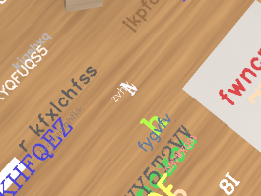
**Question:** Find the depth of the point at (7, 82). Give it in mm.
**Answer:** 412 mm

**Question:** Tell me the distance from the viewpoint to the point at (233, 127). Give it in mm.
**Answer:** 427 mm

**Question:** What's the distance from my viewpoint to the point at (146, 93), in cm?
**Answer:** 42.5 cm

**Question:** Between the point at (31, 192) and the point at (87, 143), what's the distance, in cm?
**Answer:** 5.6 cm

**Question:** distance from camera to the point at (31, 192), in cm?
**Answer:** 39.5 cm

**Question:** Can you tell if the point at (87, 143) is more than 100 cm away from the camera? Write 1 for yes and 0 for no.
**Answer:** 0

